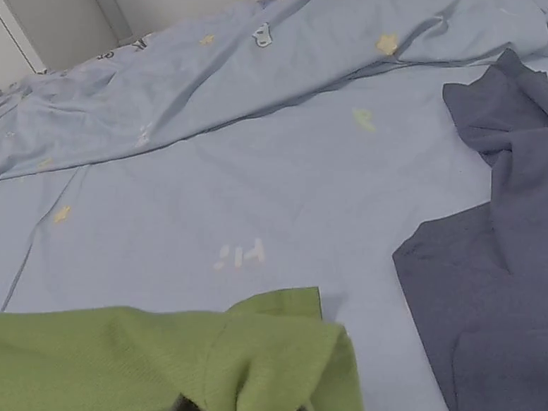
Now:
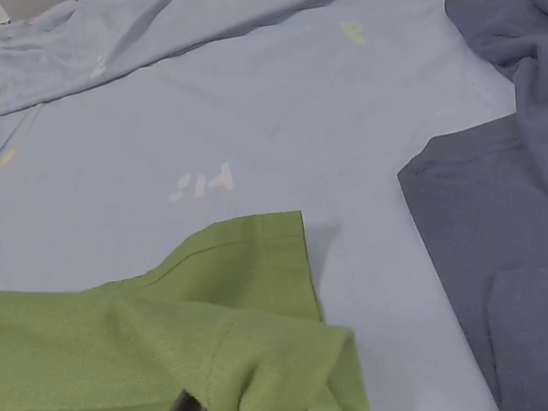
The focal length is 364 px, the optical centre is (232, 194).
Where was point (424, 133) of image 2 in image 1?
[415, 218]
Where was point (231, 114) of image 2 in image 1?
[261, 193]
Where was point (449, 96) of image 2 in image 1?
[439, 184]
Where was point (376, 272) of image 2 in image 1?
[373, 331]
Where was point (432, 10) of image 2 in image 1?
[431, 97]
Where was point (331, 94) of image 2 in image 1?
[344, 180]
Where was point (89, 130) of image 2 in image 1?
[137, 198]
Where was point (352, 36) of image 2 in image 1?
[362, 123]
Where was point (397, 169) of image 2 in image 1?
[392, 250]
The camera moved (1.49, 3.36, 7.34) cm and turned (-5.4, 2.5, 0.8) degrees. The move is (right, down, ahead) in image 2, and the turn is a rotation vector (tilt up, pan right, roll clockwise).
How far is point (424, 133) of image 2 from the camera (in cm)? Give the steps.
Same point in image 1: (415, 218)
Lens distortion: too large to triangulate
Depth by eye ≈ 24.0 cm
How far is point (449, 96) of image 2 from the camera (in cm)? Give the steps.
Same point in image 1: (439, 184)
Lens distortion: too large to triangulate
Depth by eye ≈ 25.4 cm
